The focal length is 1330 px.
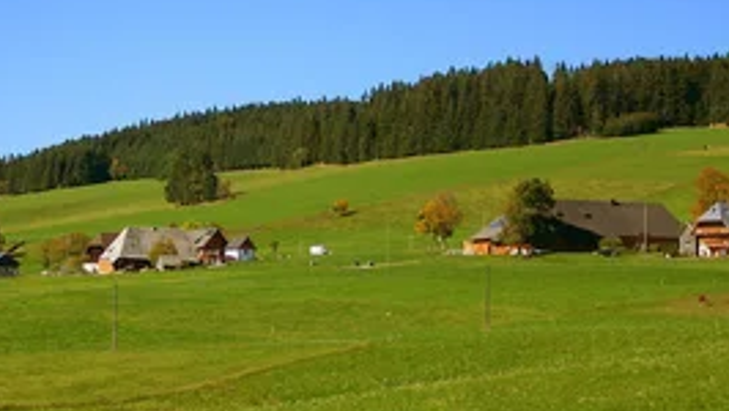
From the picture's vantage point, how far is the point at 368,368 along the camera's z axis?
6195 cm

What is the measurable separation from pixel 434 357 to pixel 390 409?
2360cm

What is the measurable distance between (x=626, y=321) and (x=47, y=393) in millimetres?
32351

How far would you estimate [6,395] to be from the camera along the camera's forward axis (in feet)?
211

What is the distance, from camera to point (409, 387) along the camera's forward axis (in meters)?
46.7

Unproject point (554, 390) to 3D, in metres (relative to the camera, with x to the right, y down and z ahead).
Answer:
(5.10, 5.00, 36.93)

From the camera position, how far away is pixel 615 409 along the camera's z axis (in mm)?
30951

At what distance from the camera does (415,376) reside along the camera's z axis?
5685 cm

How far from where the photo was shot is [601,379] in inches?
1485

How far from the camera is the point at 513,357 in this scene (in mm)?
59192

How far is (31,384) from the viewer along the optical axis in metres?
68.4

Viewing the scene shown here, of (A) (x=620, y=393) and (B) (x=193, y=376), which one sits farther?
(B) (x=193, y=376)

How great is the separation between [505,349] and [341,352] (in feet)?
34.1

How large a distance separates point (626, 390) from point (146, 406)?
29.0 metres

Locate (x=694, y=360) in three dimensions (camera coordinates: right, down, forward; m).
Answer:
(9.25, 4.35, 38.87)

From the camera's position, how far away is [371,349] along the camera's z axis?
68.0 metres

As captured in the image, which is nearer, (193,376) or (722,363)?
(722,363)

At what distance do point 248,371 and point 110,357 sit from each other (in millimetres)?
13217

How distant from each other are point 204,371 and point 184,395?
9.37m

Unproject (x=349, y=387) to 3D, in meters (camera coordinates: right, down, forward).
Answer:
(-0.69, 7.79, 57.52)
